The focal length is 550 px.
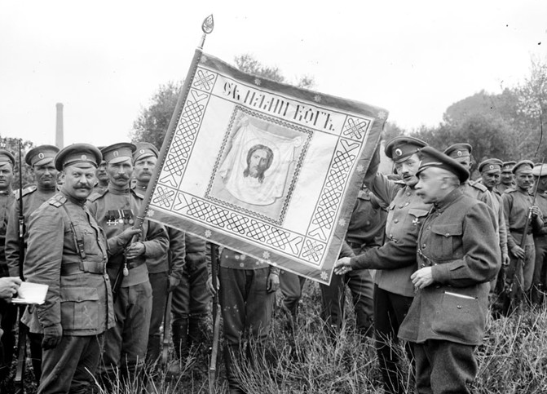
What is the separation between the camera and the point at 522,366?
195 inches

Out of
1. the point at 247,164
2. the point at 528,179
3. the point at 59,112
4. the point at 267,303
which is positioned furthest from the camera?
the point at 59,112

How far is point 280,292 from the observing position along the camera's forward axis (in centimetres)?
747

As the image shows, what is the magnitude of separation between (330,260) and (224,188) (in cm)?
109

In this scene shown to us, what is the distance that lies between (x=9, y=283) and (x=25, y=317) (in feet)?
3.76

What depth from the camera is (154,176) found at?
15.1 ft

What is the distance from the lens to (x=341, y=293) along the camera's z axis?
673 cm

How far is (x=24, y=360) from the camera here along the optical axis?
16.5 feet

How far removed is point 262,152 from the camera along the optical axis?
4.68 meters

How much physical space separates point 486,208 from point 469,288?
2.02ft

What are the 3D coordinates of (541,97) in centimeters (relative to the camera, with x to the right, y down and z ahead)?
(489, -181, 995)

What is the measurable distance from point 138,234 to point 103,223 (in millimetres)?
682

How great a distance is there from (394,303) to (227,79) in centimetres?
250

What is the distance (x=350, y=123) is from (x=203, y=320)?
11.7ft

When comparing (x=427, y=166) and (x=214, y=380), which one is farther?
(x=214, y=380)

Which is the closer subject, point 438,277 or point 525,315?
point 438,277

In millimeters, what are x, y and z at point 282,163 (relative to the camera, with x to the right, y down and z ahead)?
(77, -288, 4695)

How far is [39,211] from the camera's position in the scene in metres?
4.44

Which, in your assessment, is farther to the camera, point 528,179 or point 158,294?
point 528,179

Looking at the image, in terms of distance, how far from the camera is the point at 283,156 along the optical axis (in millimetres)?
4692

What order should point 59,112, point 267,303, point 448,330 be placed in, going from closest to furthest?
point 448,330 → point 267,303 → point 59,112

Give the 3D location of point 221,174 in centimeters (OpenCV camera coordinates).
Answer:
(-45, -19, 469)

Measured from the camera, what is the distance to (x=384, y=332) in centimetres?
514
